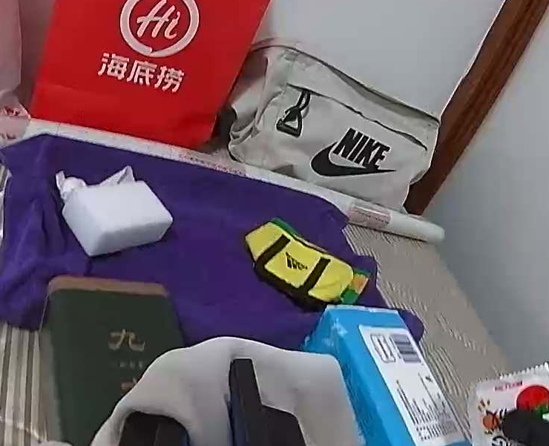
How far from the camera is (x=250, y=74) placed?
589mm

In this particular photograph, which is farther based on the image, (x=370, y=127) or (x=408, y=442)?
(x=370, y=127)

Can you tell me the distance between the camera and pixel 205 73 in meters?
0.510

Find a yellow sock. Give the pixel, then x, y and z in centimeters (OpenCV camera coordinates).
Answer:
(294, 264), at (1.9, 4.0, 44.5)

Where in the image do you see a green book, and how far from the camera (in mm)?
(104, 349), 221 mm

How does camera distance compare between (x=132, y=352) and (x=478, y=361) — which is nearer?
(x=132, y=352)

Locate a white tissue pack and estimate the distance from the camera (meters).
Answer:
(116, 217), 0.344 meters

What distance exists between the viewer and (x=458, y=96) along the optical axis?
83.1 centimetres

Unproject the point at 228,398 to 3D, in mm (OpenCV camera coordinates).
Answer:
(-11, 42, 104)

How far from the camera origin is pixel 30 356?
0.258 m

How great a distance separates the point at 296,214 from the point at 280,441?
45.8cm

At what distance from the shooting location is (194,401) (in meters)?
0.099

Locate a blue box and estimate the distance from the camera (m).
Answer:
(392, 394), 0.310 m

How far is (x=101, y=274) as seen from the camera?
331 millimetres

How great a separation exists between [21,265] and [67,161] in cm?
16.4

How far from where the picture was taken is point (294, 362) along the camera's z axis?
0.412 ft

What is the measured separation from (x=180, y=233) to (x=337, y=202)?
248 millimetres

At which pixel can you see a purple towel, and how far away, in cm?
(209, 222), 47.1 cm

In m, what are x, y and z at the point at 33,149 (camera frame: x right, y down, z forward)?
(-0.220, -0.072, 0.375)

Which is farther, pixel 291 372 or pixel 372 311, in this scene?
pixel 372 311

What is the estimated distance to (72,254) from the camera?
0.321 meters

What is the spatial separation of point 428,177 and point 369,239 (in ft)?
1.088
